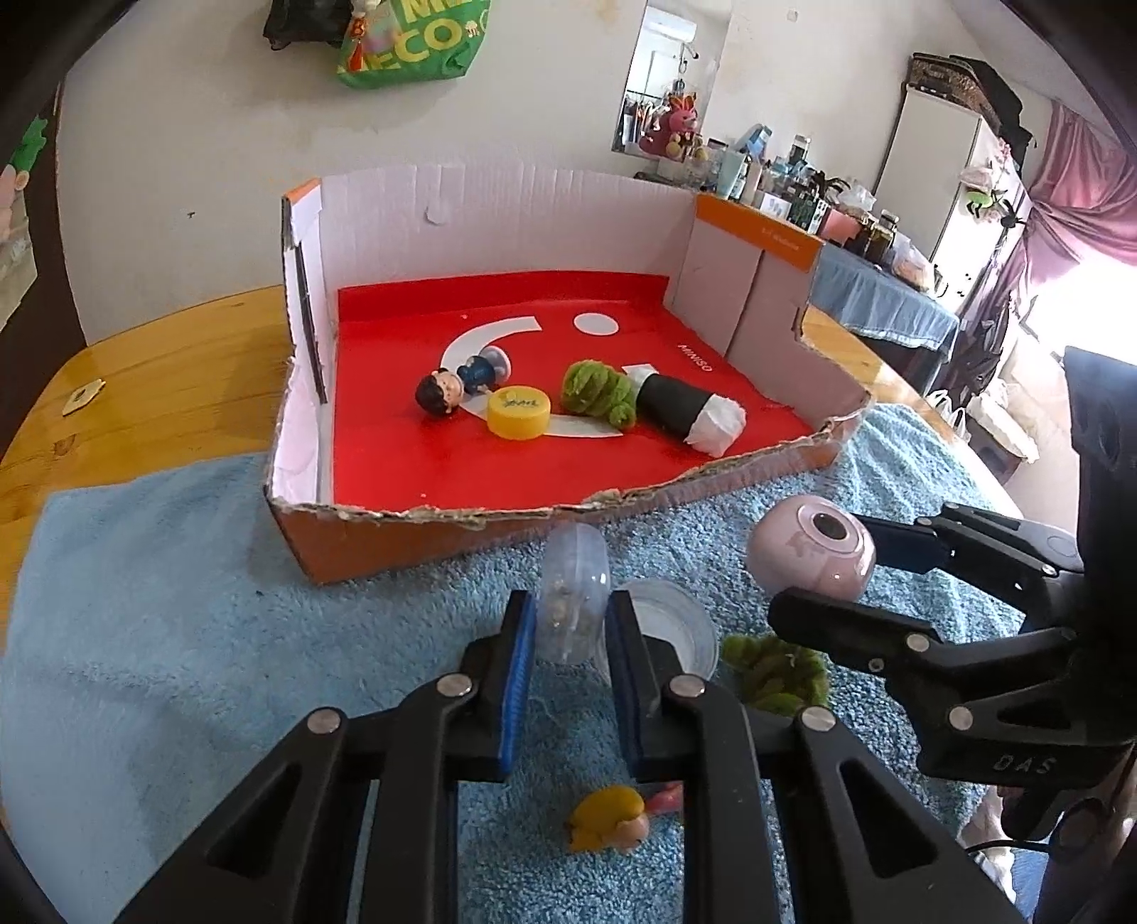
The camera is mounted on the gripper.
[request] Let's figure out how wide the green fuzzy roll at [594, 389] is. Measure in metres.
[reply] roughly 0.037 metres
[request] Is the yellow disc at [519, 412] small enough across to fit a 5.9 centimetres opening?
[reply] yes
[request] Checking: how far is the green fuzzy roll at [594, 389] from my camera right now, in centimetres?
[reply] Around 20.8 centimetres.
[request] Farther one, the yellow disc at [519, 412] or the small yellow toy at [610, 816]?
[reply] The yellow disc sits farther back.
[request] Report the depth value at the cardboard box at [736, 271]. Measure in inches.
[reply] The depth is 10.5 inches.
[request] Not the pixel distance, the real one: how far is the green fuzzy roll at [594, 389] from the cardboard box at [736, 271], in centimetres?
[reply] The distance is about 16.3 centimetres.
